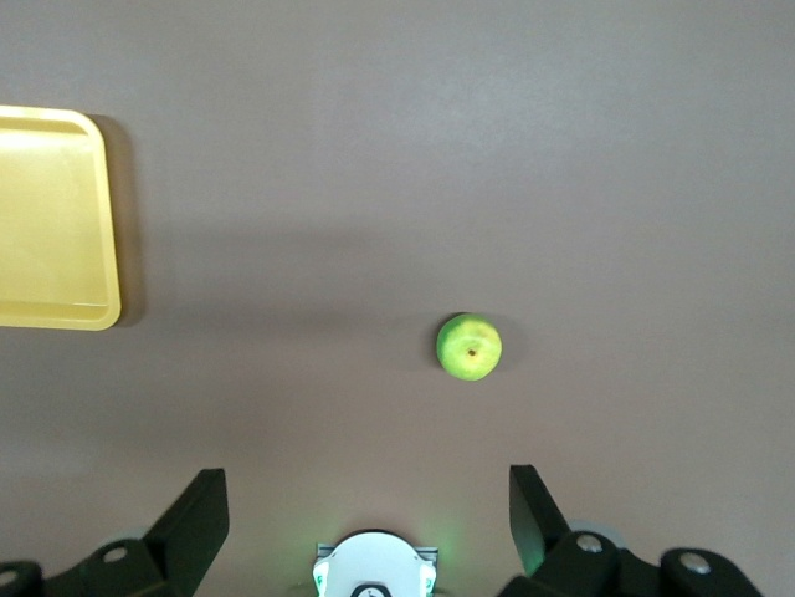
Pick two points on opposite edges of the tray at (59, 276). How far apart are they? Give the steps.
Physical span ≈ 26.7 cm
Opposite edges: (60, 110), (60, 327)
Span in pixels = 327 - 110 = 217 px
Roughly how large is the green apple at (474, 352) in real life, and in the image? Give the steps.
Physical span ≈ 8.0 cm
Opposite edges: (445, 323), (492, 370)
Span in pixels = sqrt((492 - 445)^2 + (370 - 323)^2) = 66 px
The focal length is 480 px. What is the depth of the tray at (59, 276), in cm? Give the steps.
Distance from the camera = focal length * physical span / span in pixels = 480 * 26.7 / 217 = 59.1 cm
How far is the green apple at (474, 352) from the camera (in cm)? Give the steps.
Distance from the camera = focal length * physical span / span in pixels = 480 * 8.0 / 66 = 58.2 cm
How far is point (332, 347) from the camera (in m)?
0.65
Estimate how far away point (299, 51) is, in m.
0.55
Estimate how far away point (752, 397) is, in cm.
66.3
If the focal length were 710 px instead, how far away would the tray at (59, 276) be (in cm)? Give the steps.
Distance from the camera = focal length * physical span / span in pixels = 710 * 26.7 / 217 = 87.4 cm
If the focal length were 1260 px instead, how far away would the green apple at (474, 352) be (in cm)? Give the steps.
Distance from the camera = focal length * physical span / span in pixels = 1260 * 8.0 / 66 = 152.7 cm
